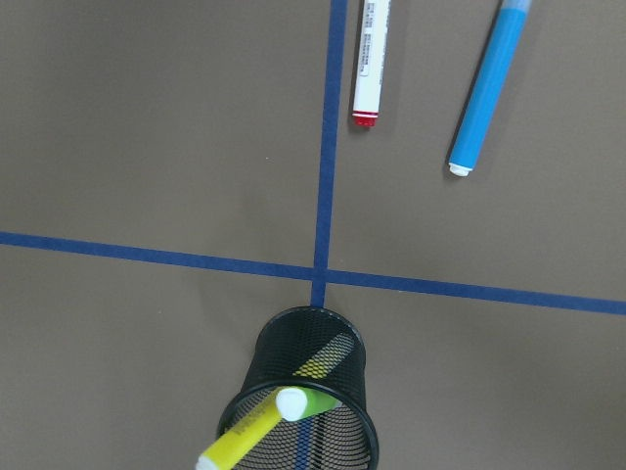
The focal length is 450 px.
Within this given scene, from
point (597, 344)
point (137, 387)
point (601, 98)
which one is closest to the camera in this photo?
point (601, 98)

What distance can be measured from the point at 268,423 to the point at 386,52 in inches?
8.81

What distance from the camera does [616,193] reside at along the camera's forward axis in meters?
0.29

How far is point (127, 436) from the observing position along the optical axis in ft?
1.23

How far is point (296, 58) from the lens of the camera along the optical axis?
284mm

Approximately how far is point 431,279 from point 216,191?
0.528 feet

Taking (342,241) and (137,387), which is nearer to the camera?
(342,241)

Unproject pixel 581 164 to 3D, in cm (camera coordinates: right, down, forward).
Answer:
(16.9, -4.3, 28.4)

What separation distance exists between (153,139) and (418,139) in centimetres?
17.7

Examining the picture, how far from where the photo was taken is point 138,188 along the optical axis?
316 millimetres

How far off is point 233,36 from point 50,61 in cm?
12.5

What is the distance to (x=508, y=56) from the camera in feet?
0.87

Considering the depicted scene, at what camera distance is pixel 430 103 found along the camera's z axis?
284 mm

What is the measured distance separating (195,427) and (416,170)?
266mm

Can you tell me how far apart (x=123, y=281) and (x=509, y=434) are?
0.31m

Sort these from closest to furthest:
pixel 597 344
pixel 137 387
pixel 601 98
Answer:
1. pixel 601 98
2. pixel 597 344
3. pixel 137 387

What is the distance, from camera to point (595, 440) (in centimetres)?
33.6

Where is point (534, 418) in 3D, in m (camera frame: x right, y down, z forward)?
(0.165, 0.138, 0.335)

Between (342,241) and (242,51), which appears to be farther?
(342,241)

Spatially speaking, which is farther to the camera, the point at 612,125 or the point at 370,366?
the point at 370,366

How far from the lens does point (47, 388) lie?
0.37m

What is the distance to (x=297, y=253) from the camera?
31.8 cm

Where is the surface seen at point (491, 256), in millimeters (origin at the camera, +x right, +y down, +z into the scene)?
(121, 15, 305)
